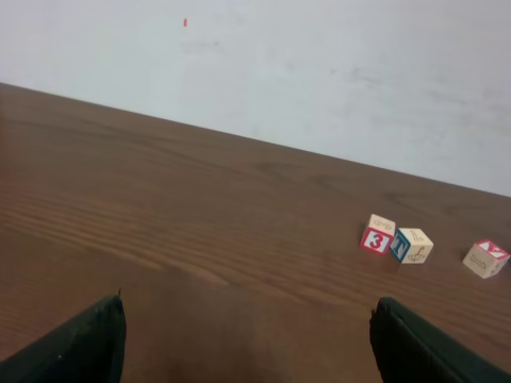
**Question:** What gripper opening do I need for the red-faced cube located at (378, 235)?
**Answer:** 3.0 centimetres

